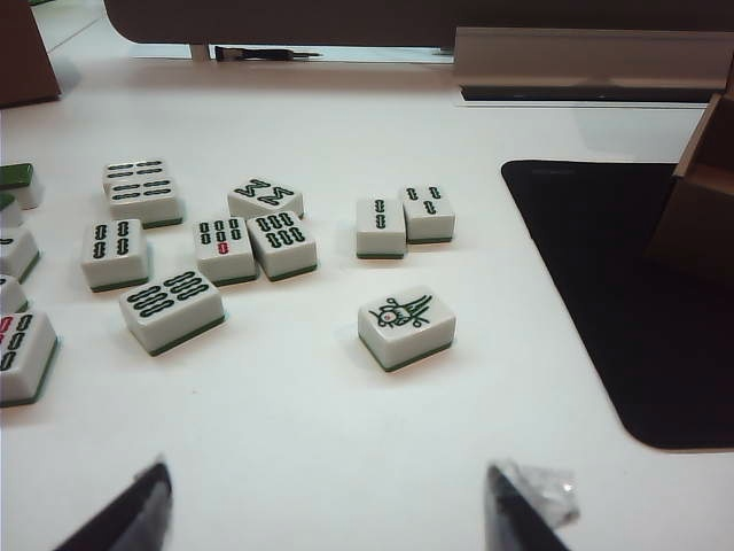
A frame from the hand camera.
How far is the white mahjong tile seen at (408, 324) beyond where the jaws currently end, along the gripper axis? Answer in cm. Approx. 15.8 cm.
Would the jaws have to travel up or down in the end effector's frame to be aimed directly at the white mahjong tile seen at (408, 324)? Shift down.
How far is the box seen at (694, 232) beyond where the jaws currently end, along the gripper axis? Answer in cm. Approx. 23.4 cm.
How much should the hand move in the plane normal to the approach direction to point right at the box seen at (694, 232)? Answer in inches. It's 8.0 in to the right and 2.1 in down in the gripper's frame.
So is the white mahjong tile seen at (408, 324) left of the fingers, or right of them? Right.
